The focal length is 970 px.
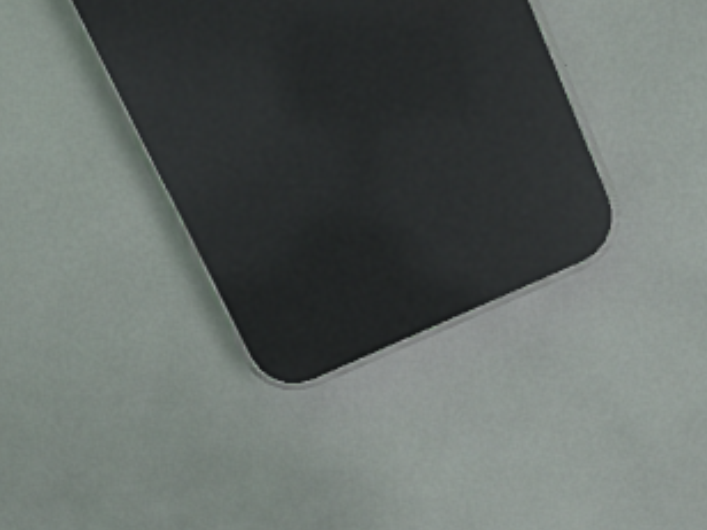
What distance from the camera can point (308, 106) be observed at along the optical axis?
17.2cm

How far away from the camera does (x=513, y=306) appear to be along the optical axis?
187 millimetres

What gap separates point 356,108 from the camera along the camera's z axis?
172 mm

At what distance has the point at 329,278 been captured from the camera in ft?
0.58

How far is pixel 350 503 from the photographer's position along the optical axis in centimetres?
19.5

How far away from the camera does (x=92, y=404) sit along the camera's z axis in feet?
0.63

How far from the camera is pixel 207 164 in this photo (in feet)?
0.57
